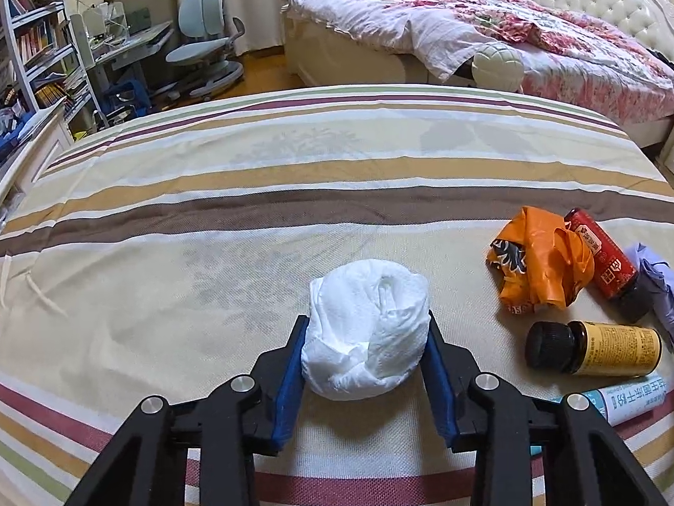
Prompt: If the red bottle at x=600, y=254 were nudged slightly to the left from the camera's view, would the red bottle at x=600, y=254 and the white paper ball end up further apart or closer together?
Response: closer together

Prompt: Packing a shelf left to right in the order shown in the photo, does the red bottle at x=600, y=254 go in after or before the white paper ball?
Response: after

